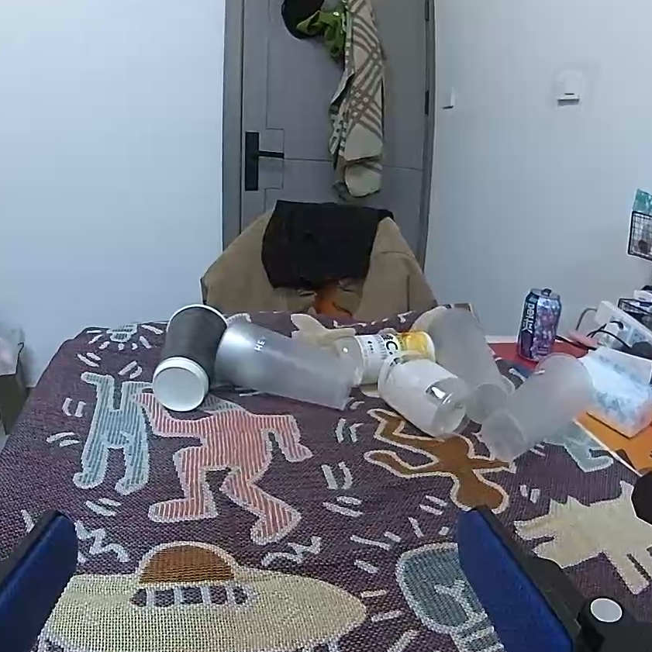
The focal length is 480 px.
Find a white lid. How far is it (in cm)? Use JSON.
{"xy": [181, 384], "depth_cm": 52.5}
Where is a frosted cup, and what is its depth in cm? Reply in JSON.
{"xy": [557, 394], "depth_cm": 46.6}
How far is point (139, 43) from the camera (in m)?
1.462
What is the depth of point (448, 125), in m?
1.670
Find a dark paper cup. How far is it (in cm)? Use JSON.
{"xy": [194, 332], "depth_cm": 57.1}
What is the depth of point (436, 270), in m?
1.963
